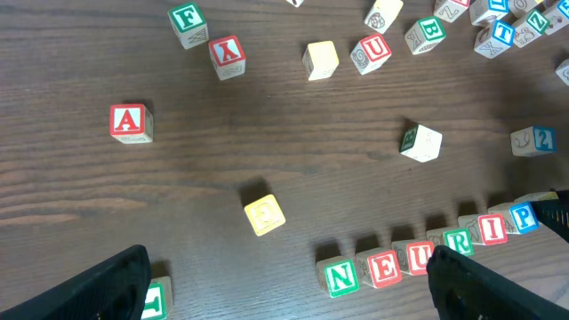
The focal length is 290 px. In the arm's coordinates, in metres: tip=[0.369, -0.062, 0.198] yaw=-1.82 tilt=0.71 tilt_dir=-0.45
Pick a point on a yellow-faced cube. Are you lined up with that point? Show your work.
Yellow-faced cube: pixel (265, 216)
Going straight down, the gripper lands at: (248, 240)
Gap right in the image ≈ 0.013 m
Gap up in the image ≈ 0.024 m
Image right, in the arm's axes = (cos(yaw), sin(yaw)) = (cos(-1.82), sin(-1.82)) = (-0.247, -0.969)
Image up, in the arm's axes = (-sin(yaw), cos(yaw)) = (0.969, -0.247)
Move = gap right × image right + gap up × image up = 0.013 × (-0.247, -0.969) + 0.024 × (0.969, -0.247) = (0.020, -0.019) m
Target = tip + move = (0.369, -0.062) + (0.020, -0.019) = (0.389, -0.081) m
Distance to move = √(0.020² + (-0.019)²) = 0.028 m
Lined up (within 0.02 m)? 0.028 ≥ 0.02, so no
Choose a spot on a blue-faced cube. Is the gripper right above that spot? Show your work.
Blue-faced cube: pixel (532, 139)
Going straight down, the gripper lands at: (248, 240)
Gap right in the image ≈ 0.329 m
Gap up in the image ≈ 0.121 m
Image right, in the arm's axes = (cos(yaw), sin(yaw)) = (cos(-1.82), sin(-1.82)) = (-0.247, -0.969)
Image up, in the arm's axes = (-sin(yaw), cos(yaw)) = (0.969, -0.247)
Move = gap right × image right + gap up × image up = 0.329 × (-0.247, -0.969) + 0.121 × (0.969, -0.247) = (0.036, -0.349) m
Target = tip + move = (0.369, -0.062) + (0.036, -0.349) = (0.405, -0.411) m
Distance to move = √(0.036² + (-0.349)²) = 0.351 m
Lined up (within 0.02 m)? 0.351 ≥ 0.02, so no
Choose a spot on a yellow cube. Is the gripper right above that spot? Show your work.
Yellow cube: pixel (321, 61)
Going straight down, the gripper lands at: (248, 240)
Gap right in the image ≈ 0.067 m
Gap up in the image ≈ 0.189 m
Image right, in the arm's axes = (cos(yaw), sin(yaw)) = (cos(-1.82), sin(-1.82)) = (-0.247, -0.969)
Image up, in the arm's axes = (-sin(yaw), cos(yaw)) = (0.969, -0.247)
Move = gap right × image right + gap up × image up = 0.067 × (-0.247, -0.969) + 0.189 × (0.969, -0.247) = (0.167, -0.112) m
Target = tip + move = (0.369, -0.062) + (0.167, -0.112) = (0.536, -0.174) m
Distance to move = √(0.167² + (-0.112)²) = 0.201 m
Lined up (within 0.02 m)? 0.201 ≥ 0.02, so no
